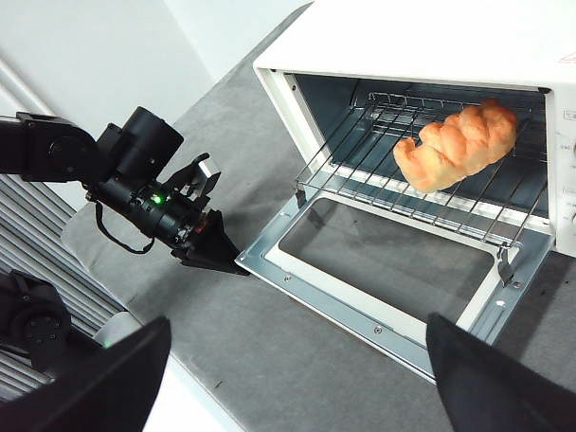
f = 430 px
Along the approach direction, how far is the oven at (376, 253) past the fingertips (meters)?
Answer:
0.339
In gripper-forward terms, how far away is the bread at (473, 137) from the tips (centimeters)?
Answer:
26.4
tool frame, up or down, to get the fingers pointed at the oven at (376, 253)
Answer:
down
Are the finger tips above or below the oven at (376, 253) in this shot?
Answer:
below
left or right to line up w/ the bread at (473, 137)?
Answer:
right
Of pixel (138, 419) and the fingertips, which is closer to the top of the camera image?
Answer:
the fingertips
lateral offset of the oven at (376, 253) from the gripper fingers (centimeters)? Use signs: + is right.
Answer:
9.1
